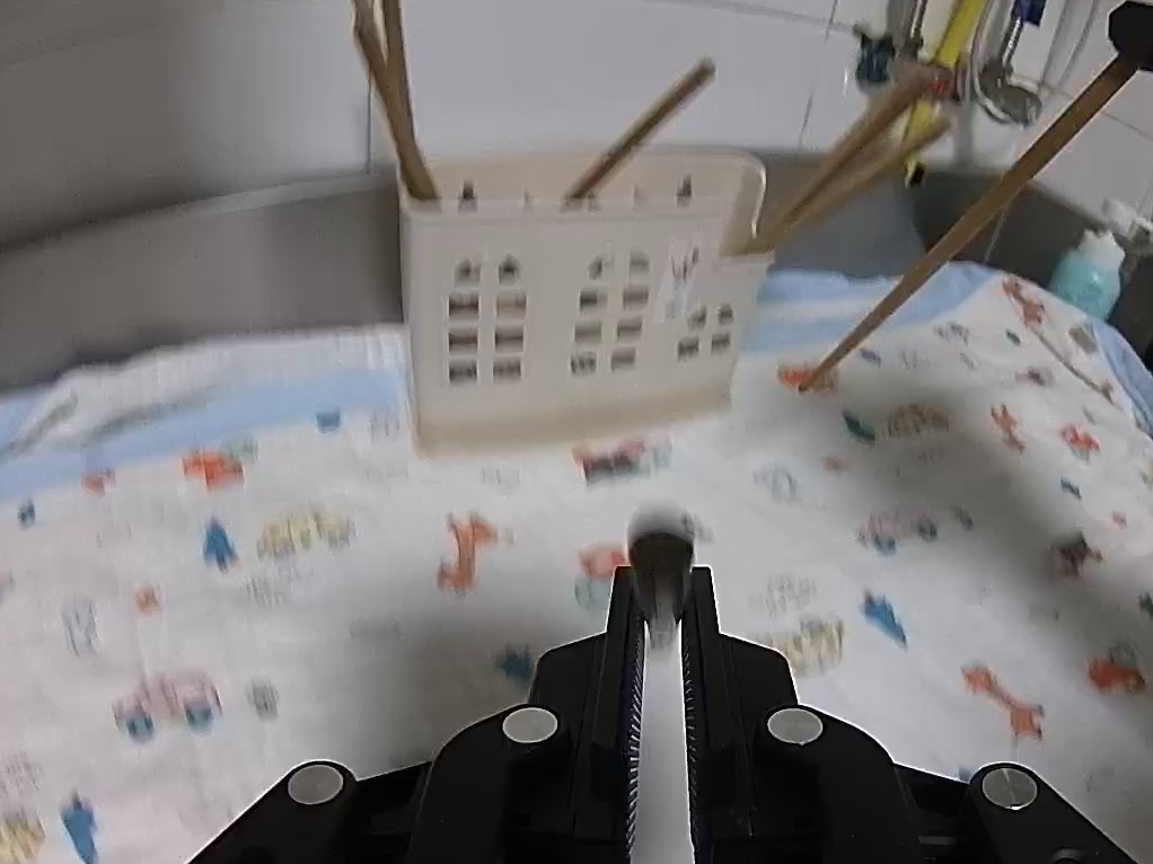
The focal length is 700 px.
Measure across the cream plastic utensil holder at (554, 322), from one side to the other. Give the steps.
Actual size ≈ 15.3 cm
Opposite edges: (578, 153), (600, 433)
Apparent size = √((600 − 578)² + (433 − 153)²) = 281 px
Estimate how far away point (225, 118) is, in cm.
30.6
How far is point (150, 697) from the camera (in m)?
0.21
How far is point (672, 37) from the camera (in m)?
0.42
